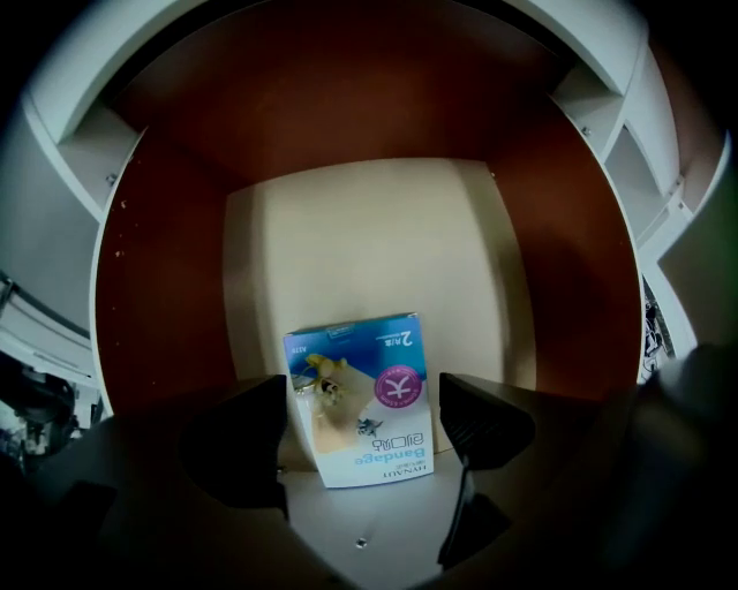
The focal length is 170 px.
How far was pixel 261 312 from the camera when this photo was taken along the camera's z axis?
138 millimetres

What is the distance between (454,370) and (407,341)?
60mm

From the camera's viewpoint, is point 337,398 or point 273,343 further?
point 273,343

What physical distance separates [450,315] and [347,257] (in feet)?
0.310

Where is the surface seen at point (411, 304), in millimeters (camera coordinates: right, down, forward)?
(33, 10, 132)

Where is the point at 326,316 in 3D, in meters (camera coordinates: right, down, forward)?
(-0.032, 0.019, 0.134)

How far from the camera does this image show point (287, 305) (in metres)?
0.137

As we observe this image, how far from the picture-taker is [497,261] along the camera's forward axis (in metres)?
0.132

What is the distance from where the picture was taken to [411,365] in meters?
0.103

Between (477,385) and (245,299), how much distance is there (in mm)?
185

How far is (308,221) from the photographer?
5.68 inches

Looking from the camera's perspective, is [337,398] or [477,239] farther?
[477,239]

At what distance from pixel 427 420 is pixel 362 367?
0.192 ft

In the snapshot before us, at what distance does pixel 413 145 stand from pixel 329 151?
0.254 ft

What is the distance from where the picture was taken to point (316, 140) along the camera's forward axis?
0.384 feet

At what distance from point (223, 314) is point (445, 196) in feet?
0.761

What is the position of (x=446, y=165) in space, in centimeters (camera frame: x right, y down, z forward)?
(7.8, -12.7, 14.2)

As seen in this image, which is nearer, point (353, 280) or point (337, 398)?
point (337, 398)

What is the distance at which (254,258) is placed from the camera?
14.4 centimetres

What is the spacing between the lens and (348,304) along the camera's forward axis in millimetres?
134

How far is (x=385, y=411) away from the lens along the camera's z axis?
100 millimetres
